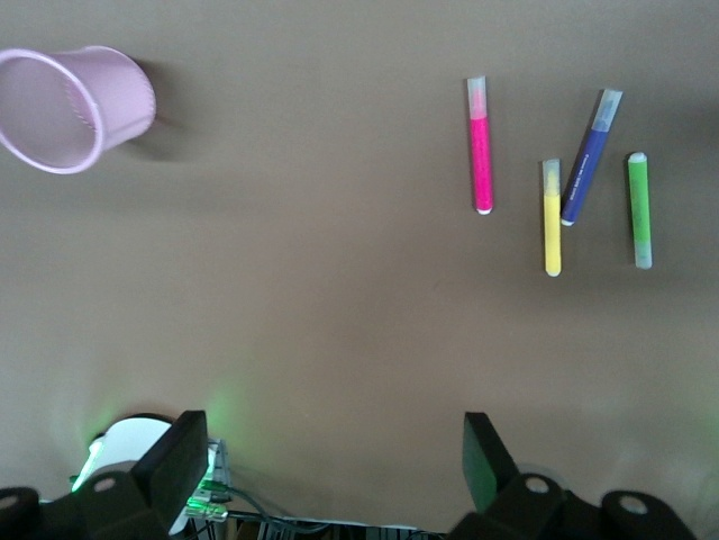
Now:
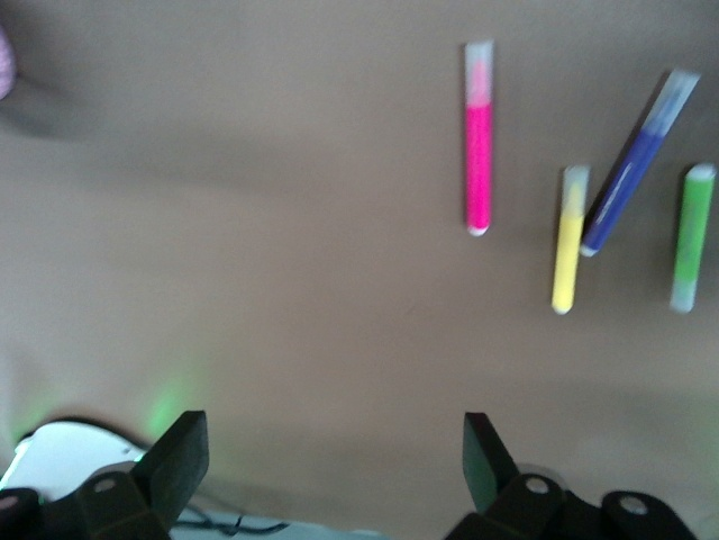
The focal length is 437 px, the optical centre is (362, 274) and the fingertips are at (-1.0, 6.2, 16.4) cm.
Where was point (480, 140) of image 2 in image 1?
[481, 143]
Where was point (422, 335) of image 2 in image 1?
[446, 306]
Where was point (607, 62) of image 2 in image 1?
[561, 86]
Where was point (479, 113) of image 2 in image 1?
[479, 123]
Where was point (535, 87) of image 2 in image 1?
[515, 104]
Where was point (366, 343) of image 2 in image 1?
[401, 319]
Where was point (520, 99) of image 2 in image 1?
[506, 113]
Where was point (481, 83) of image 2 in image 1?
[479, 103]
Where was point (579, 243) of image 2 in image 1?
[559, 216]
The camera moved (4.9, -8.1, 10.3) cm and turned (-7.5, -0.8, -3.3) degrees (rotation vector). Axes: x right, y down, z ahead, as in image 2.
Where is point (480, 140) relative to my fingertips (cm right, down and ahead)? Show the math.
Match in image 1: (481, 143)
Lens distortion: small
Corrected for the turn = (481, 143) rotated by (7.5, 0.8, 3.3) degrees = (503, 85)
Shift in y = 85 - 140 = -55 px
Pixels from centre = 85 - 274 = -189 px
Depth = (focal length * move down - pixels from centre * move ahead) / shift = (437 * (-8.1) - (-189) * 10.3) / (-55) = (-3539.7 - (-1946.7)) / (-55) = -1593 / (-55) = 29.0 cm
Right of the camera = (x - centre x) * depth / focal length = (480 - 362) * 29.0 / 437 = 7.8 cm
Down from the camera = (y - centre y) * depth / focal length = (140 - 274) * 29.0 / 437 = -8.9 cm
From the fingertips = (right, down, depth) - fingertips = (7.8, -8.9, 29.0) - (-1.0, 6.2, 16.4) = (8.8, -15.1, 12.6) cm
Is that point where the fingertips would close? no
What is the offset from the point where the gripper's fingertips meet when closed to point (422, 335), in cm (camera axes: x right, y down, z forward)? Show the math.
Match in image 1: (446, 306)
Lens distortion: small
Corrected for the turn = (446, 306) rotated by (7.5, 0.8, 3.3) degrees = (452, 254)
Shift in y = 254 - 335 = -81 px
Pixels from centre = 254 - 274 = -20 px
Depth = (focal length * move down - pixels from centre * move ahead) / shift = (437 * (-8.1) - (-20) * 10.3) / (-81) = (-3539.7 - (-206)) / (-81) = -3333.7 / (-81) = 41.2 cm
Right of the camera = (x - centre x) * depth / focal length = (422 - 362) * 41.2 / 437 = 5.7 cm
Down from the camera = (y - centre y) * depth / focal length = (335 - 274) * 41.2 / 437 = 5.8 cm
From the fingertips = (right, down, depth) - fingertips = (5.7, 5.8, 41.2) - (-1.0, 6.2, 16.4) = (6.7, -0.4, 24.8) cm
Is that point where the fingertips would close? no
